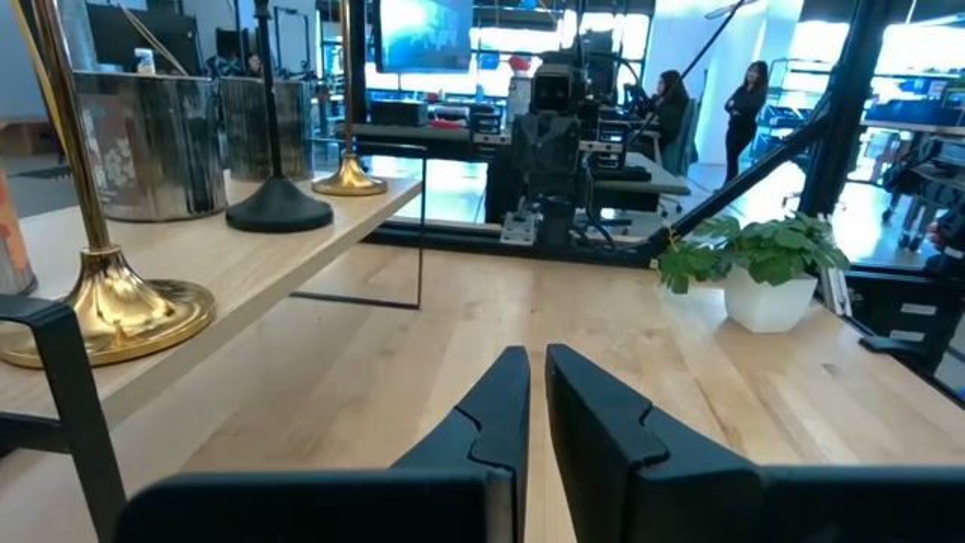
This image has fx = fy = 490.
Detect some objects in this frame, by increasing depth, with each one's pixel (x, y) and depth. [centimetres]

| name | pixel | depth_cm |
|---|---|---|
| gold lamp base | [122, 315] | 16.9 |
| silver metal bucket | [17, 276] | 20.0 |
| wooden shelf | [248, 275] | 24.3 |
| silver metal bucket | [153, 148] | 29.7 |
| black lamp base | [278, 205] | 31.6 |
| gold lamp base | [350, 180] | 42.7 |
| silver metal bucket | [248, 156] | 43.5 |
| potted green plant | [763, 267] | 50.6 |
| monitor screen | [410, 35] | 107.8 |
| monitor screen | [115, 39] | 359.3 |

